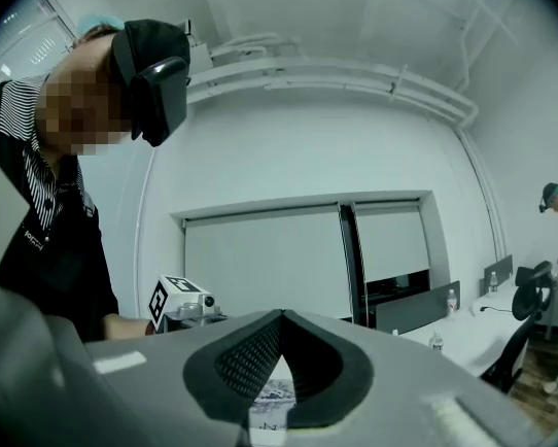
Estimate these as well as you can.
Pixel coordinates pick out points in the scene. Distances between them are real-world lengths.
Input: How much is the distance from point 276,206 to point 302,138?
Output: 601 mm
Input: Along the viewing direction, how far away is point 276,206?
Output: 1155 mm
Input: Depth of point 337,280 from the viewer?
Output: 1003 mm
Input: Is point 217,276 nearer than 3000 mm to the camera or not?
Output: yes
Input: Point 385,172 vs point 280,102: is the first one farther from the camera?
Output: no
Input: Say the depth of point 209,190.
Output: 1125 mm
